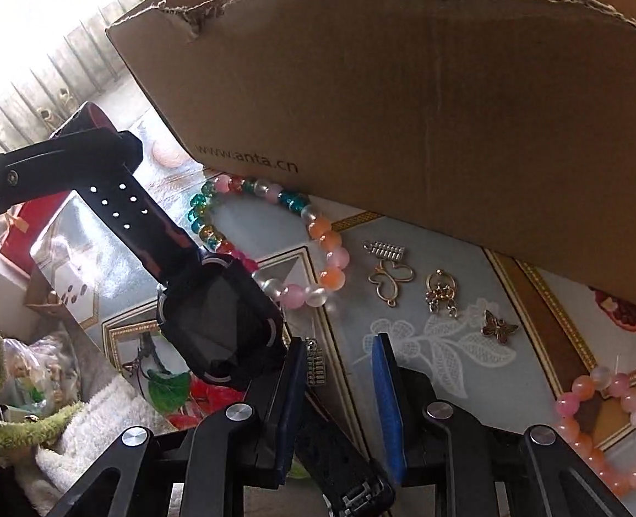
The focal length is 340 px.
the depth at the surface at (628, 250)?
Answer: Approx. 7.7 cm.
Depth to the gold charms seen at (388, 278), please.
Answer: Approx. 14.2 cm.
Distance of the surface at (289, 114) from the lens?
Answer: Approx. 11.5 cm.
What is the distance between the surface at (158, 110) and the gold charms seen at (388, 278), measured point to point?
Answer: Approx. 15.3 cm.
